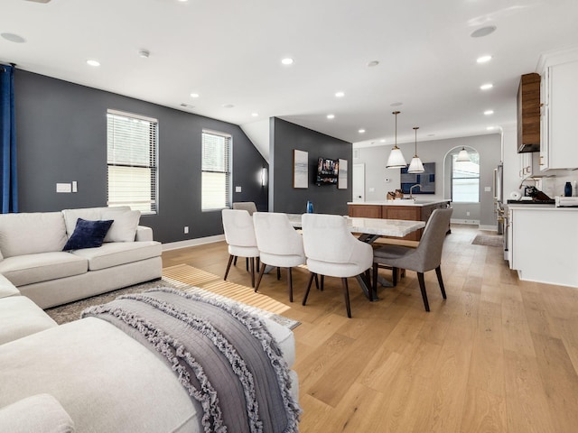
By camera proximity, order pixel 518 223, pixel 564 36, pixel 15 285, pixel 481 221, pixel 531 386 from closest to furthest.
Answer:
1. pixel 531 386
2. pixel 15 285
3. pixel 564 36
4. pixel 518 223
5. pixel 481 221

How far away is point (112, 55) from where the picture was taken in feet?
10.7

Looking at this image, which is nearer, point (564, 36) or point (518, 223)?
point (564, 36)

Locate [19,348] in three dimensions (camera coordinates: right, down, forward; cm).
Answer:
(-79, 39, 86)

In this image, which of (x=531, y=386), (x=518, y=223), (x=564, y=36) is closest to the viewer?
(x=531, y=386)

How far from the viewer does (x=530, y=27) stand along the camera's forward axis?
2688 millimetres

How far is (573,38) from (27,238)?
5711mm

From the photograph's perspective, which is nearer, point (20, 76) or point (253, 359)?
point (253, 359)

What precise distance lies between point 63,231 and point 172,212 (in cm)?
226

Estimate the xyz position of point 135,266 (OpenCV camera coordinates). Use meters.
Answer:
(-1.68, 0.55, 3.20)

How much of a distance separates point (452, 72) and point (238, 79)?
273 cm

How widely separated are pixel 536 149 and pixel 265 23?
155 inches

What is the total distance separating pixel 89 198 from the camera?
14.3 ft

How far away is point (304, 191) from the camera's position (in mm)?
6797

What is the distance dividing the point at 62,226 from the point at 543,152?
216 inches

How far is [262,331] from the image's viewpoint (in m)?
1.01

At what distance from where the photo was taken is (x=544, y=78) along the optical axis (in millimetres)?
3408

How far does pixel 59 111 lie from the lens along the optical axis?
157 inches

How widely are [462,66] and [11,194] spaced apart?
18.7 feet

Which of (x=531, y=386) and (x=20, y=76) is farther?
(x=20, y=76)

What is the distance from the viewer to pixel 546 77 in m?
3.27

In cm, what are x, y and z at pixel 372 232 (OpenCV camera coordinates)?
(73, 14, 257)

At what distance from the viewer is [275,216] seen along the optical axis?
9.15 feet
